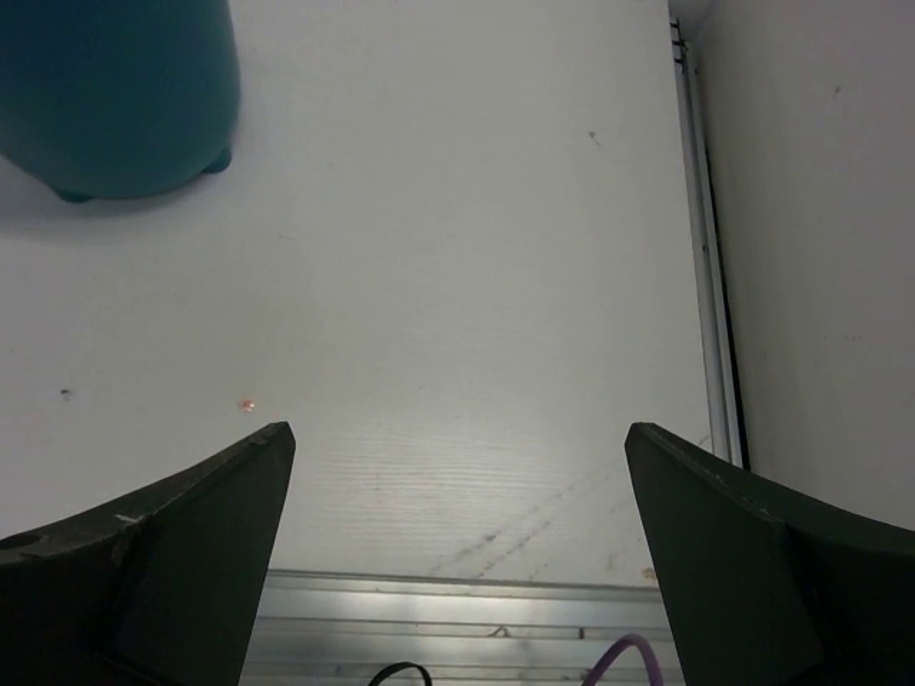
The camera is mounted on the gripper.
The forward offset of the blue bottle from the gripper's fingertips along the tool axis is 27.3 cm.
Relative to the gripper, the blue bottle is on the left.
